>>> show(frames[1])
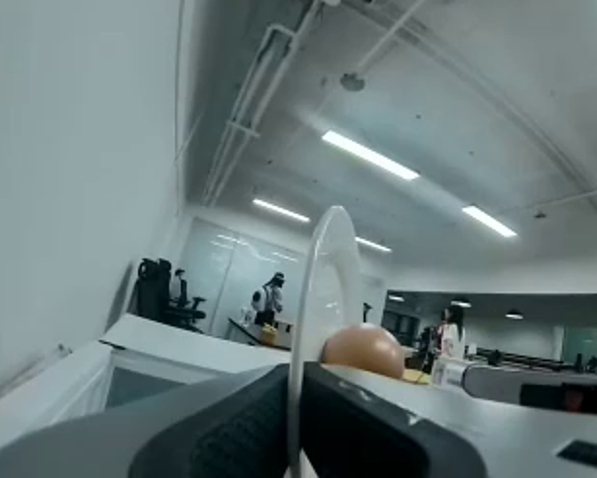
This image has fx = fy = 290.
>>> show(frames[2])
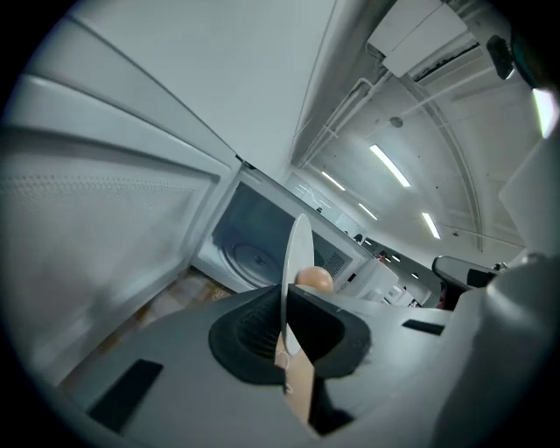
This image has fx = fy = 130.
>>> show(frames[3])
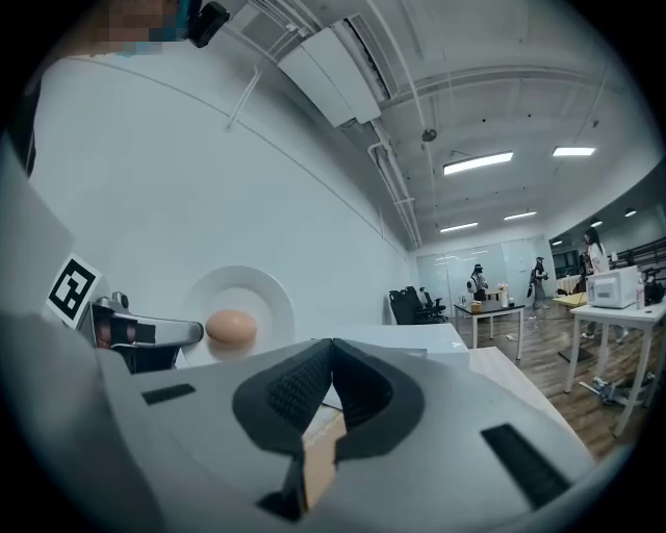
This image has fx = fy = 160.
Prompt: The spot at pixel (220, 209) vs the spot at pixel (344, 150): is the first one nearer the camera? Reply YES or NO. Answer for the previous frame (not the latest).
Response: YES.

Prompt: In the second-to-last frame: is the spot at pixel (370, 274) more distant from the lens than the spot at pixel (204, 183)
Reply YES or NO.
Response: YES.

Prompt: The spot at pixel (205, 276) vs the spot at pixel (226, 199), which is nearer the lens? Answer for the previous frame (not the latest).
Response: The spot at pixel (226, 199).

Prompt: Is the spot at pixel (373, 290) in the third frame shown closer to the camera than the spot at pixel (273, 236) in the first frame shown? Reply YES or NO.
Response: YES.

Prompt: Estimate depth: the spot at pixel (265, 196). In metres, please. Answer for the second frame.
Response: 0.22 metres.

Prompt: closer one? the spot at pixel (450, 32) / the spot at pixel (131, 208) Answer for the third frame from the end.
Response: The spot at pixel (131, 208).

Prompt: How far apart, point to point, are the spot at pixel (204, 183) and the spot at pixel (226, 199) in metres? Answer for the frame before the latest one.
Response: 0.07 metres.

